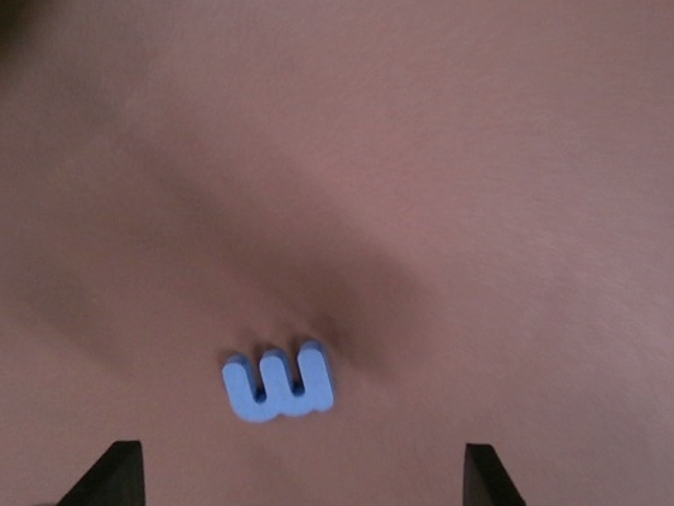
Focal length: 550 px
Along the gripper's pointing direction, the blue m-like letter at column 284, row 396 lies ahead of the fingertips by 29 mm.
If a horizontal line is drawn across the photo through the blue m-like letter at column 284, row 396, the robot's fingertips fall below it.
